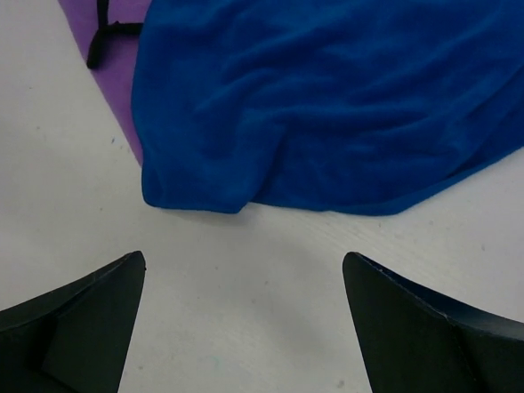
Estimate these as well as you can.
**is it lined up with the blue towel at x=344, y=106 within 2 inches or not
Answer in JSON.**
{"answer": false}

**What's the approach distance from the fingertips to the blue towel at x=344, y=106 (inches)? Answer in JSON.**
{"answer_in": 6.4}

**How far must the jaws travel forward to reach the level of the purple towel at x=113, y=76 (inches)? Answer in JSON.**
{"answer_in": 8.5}

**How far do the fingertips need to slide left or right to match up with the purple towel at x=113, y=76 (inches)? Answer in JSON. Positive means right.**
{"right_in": -4.6}

